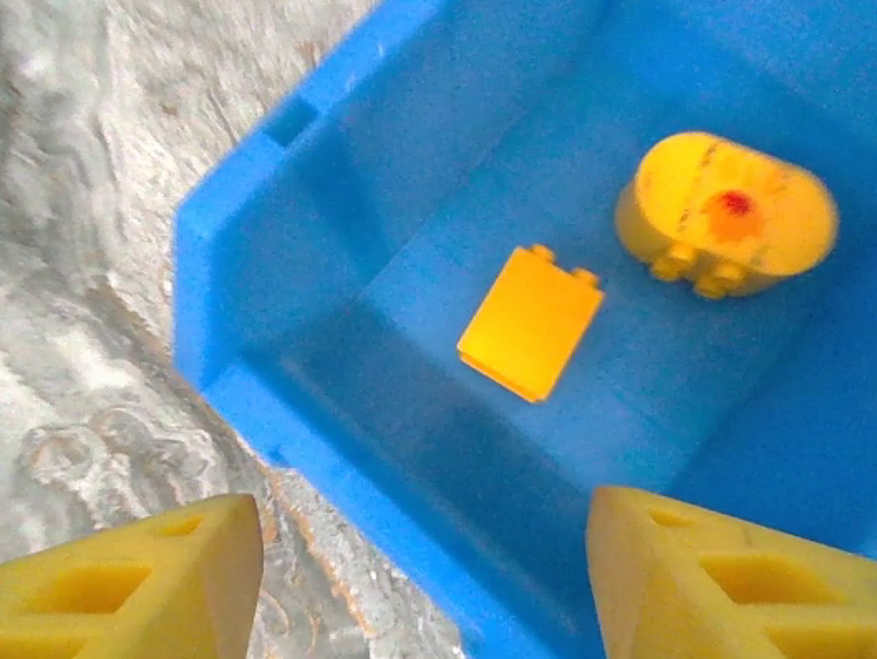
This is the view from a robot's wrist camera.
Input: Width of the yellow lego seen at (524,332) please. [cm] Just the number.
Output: 3.1
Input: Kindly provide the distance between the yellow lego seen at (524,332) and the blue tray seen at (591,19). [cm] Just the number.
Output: 12.5
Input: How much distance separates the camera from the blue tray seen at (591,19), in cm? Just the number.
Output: 24.1
